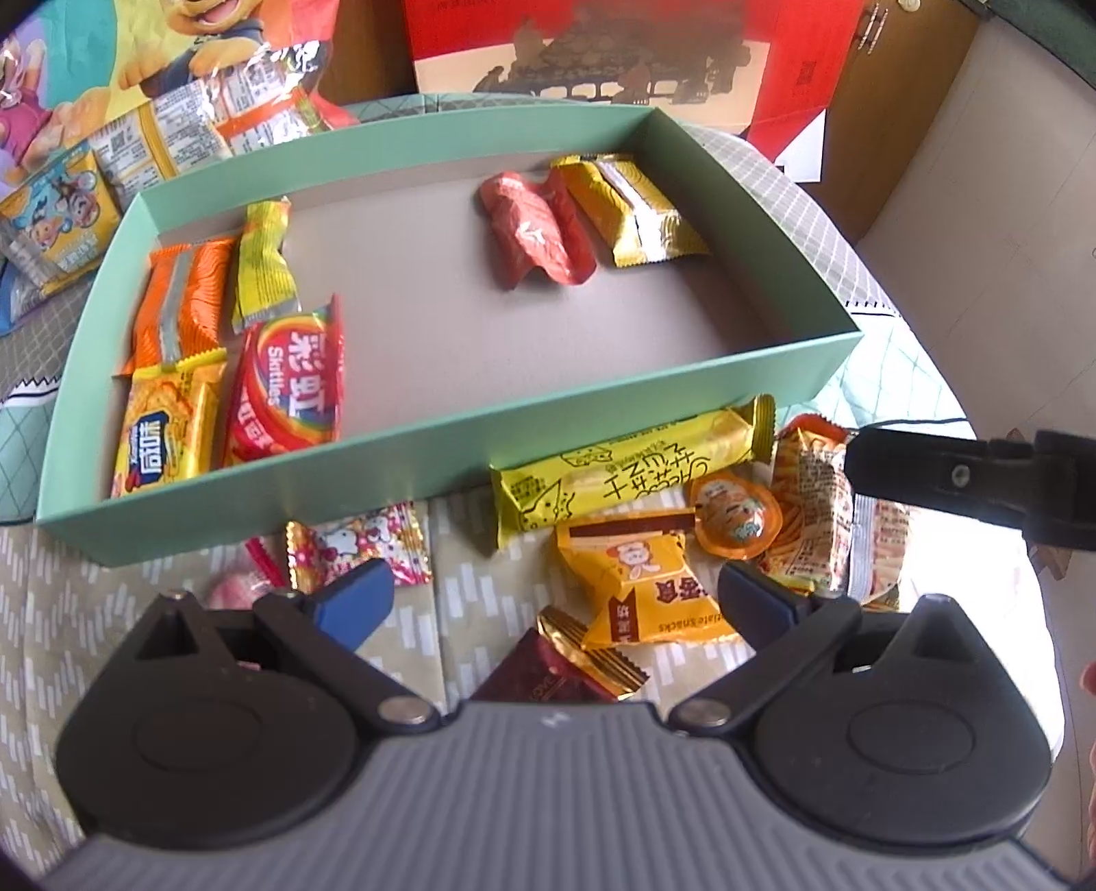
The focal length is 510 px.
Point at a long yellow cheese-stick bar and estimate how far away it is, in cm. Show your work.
Position in the image: (631, 473)
Opposite edges: (623, 436), (643, 496)
Size in the image = √((643 - 623)² + (496 - 436)²) = 63 px
True size ≈ 2.6 cm
Distance from the camera = focal length × true size / size in the image = 510 × 2.6 / 63 = 21.0 cm
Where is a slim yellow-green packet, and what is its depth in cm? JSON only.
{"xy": [264, 264], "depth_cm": 23.3}
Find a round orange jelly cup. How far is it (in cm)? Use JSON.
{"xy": [737, 518], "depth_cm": 20.4}
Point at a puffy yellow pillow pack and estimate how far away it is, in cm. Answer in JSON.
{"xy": [634, 583], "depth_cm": 17.6}
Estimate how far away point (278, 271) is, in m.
0.235
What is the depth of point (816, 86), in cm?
46.5
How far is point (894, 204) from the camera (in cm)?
97.8
